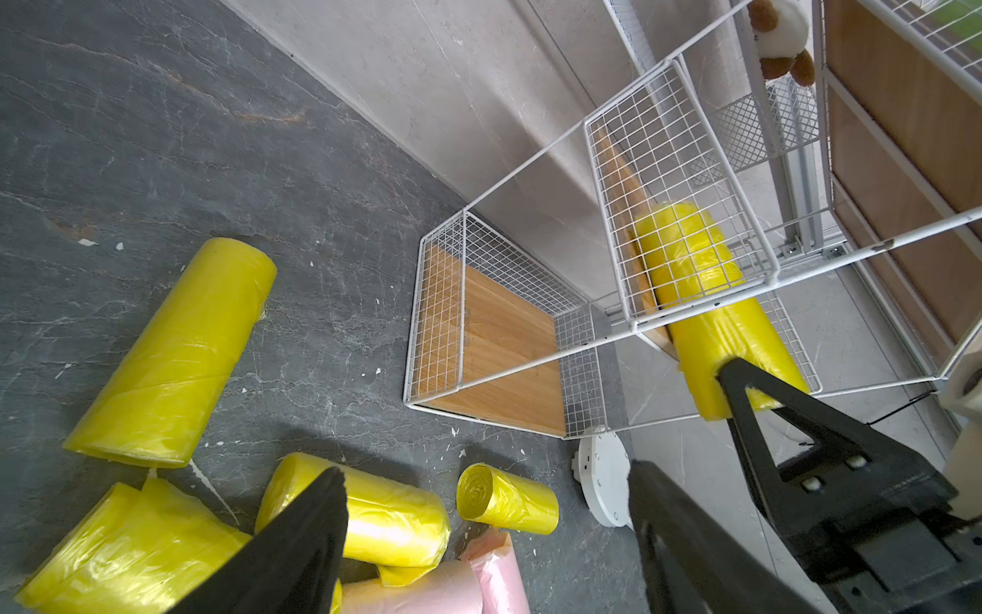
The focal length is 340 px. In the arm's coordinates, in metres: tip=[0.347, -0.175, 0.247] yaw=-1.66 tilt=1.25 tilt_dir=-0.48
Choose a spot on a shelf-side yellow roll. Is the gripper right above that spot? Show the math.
Shelf-side yellow roll: at (397, 538)
Where the gripper would land: (224, 523)
Offset right in the image ≈ 0.101 m
Offset up in the image ≈ -0.008 m
Image right, in the arm's axes = (cos(yaw), sin(yaw)) = (cos(-1.66), sin(-1.66)) = (-0.089, -0.996)
Image up, in the arm's axes = (-sin(yaw), cos(yaw)) = (0.996, -0.089)
Move = offset right * image right + offset up * image up = 0.101 * (-0.089, -0.996) + (-0.008) * (0.996, -0.089) = (-0.017, -0.100) m
New position = tip + move = (0.347, -0.175) + (-0.017, -0.100) = (0.330, -0.275) m
Length of the move = sqrt((-0.017)^2 + (-0.100)^2) = 0.101 m
Lined up (within 0.02 m)? 0.101 >= 0.02, so no
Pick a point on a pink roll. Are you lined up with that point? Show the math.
Pink roll: at (489, 553)
Where the gripper would land: (224, 523)
Offset right in the image ≈ 0.215 m
Offset up in the image ≈ -0.018 m
Image right, in the arm's axes = (cos(yaw), sin(yaw)) = (cos(-1.66), sin(-1.66)) = (-0.089, -0.996)
Image up, in the arm's axes = (-sin(yaw), cos(yaw)) = (0.996, -0.089)
Move = offset right * image right + offset up * image up = 0.215 * (-0.089, -0.996) + (-0.018) * (0.996, -0.089) = (-0.037, -0.213) m
New position = tip + move = (0.347, -0.175) + (-0.037, -0.213) = (0.310, -0.388) m
Length of the move = sqrt((-0.037)^2 + (-0.213)^2) = 0.216 m
Lined up (within 0.02 m)? 0.216 >= 0.02, so no
